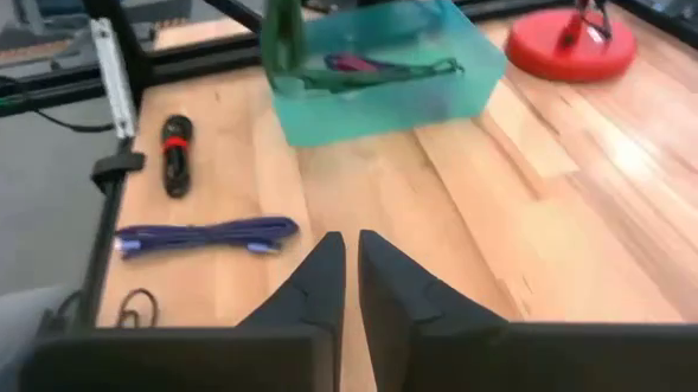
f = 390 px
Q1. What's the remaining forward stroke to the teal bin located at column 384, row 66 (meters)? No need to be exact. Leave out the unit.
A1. 0.42

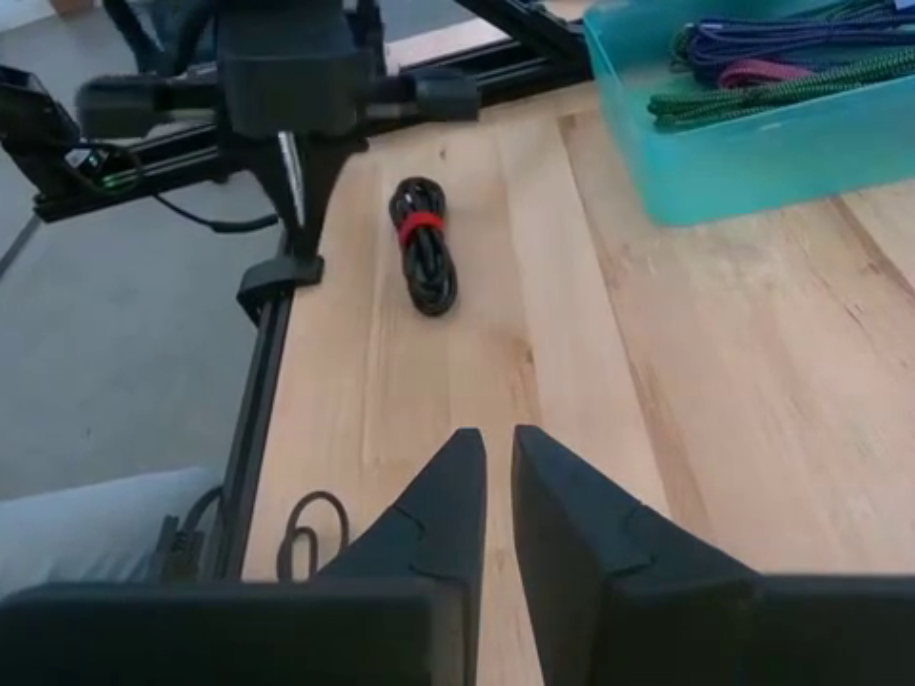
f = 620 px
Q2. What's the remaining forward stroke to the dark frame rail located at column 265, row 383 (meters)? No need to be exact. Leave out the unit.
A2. 0.24

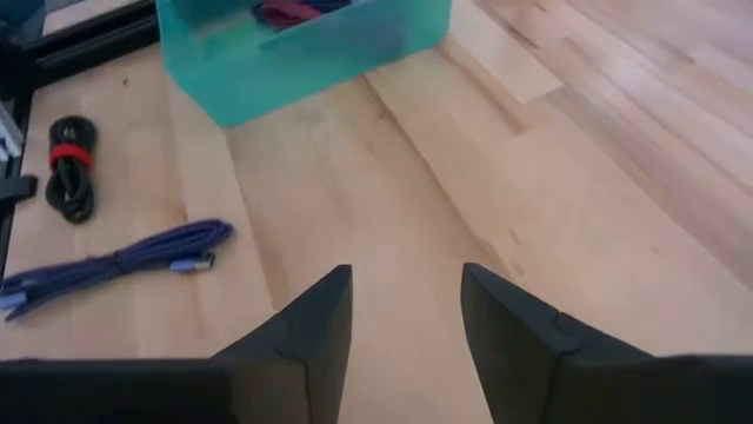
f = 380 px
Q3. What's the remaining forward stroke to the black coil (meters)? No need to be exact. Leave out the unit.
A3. 0.21

